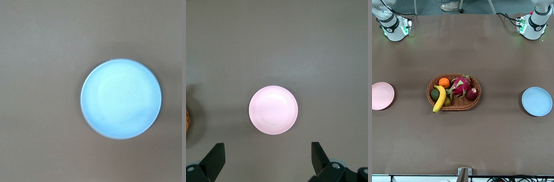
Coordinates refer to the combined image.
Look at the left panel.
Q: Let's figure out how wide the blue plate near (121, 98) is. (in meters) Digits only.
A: 0.20
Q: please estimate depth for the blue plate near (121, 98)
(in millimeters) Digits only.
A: 528
